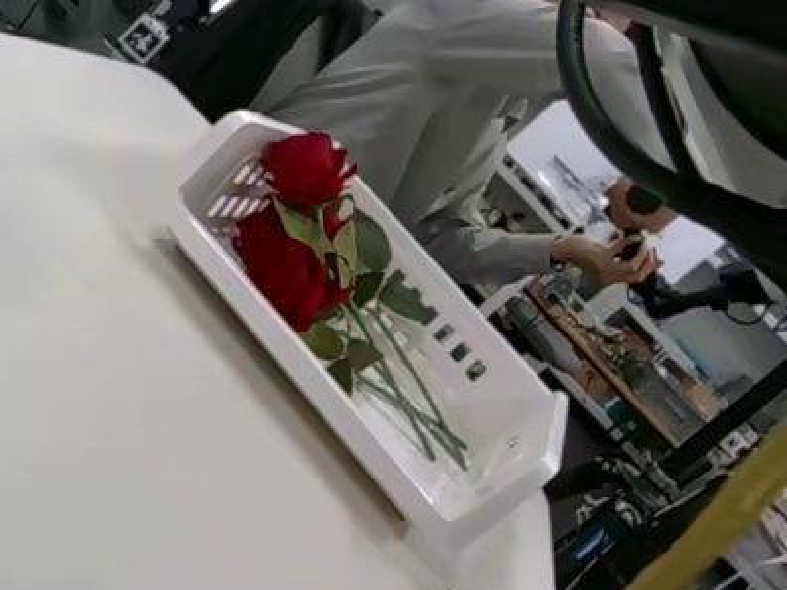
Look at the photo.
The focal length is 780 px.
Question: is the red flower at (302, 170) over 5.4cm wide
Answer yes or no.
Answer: yes

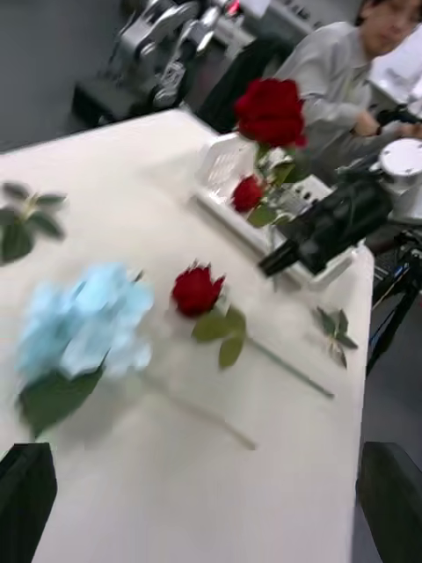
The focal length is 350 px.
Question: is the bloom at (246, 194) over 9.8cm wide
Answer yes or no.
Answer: no

